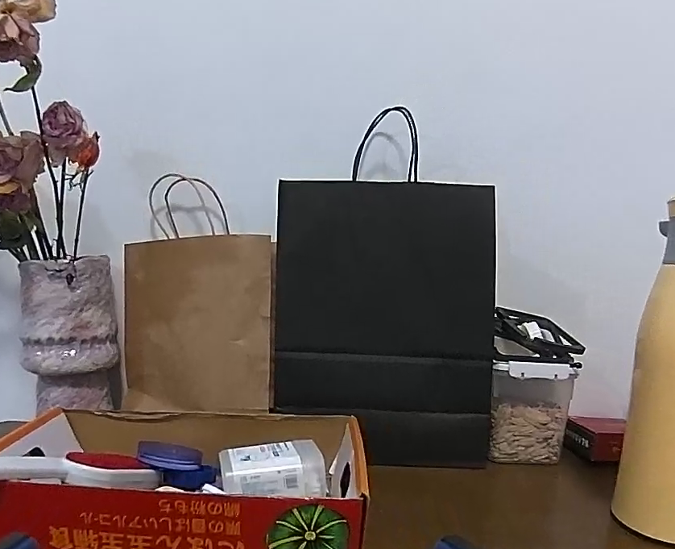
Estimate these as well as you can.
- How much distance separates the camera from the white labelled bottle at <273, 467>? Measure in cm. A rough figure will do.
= 45
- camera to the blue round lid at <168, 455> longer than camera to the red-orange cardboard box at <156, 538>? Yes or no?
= Yes
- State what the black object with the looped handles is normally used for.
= Carrying shopping or gifts
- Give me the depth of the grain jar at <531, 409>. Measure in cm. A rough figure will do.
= 68
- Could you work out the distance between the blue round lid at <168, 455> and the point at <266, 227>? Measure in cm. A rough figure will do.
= 35
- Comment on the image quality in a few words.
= Evenly lit but slightly soft and grainy
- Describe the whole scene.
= A brown tabletop against a pale wall holds two paper bags, one brown and one black, with a vase of dried-looking flowers to the left. In front is an open red and orange cardboard box containing assorted items. To the right are a clear container with a white lid, a small dark red box and a yellow jug.
